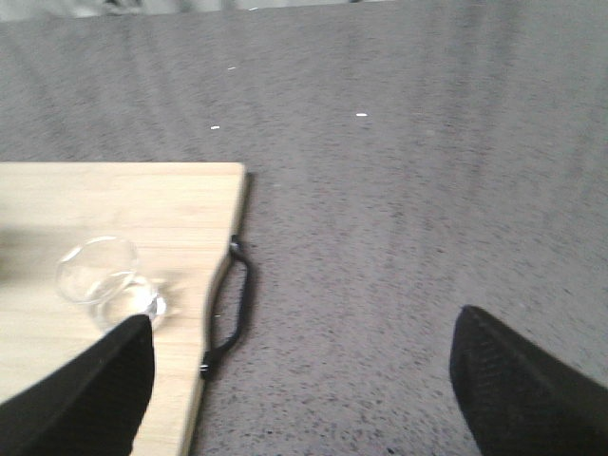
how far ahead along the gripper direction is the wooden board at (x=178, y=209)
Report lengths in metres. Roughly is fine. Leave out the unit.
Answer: 0.27
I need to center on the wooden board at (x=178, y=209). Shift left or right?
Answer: left
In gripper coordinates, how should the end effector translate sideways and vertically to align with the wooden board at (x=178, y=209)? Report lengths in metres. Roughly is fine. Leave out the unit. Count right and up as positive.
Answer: [-0.11, -0.06]
